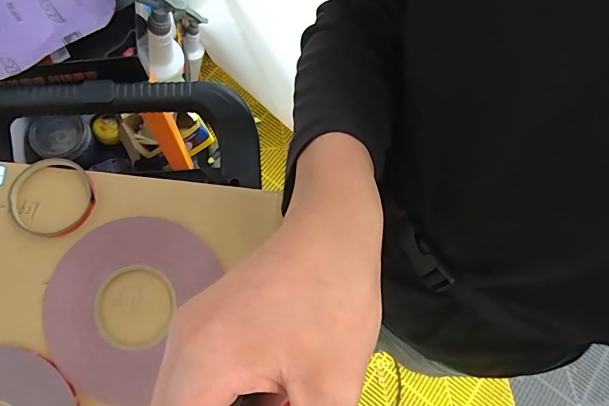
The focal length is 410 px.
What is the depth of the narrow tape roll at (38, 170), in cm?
45.0
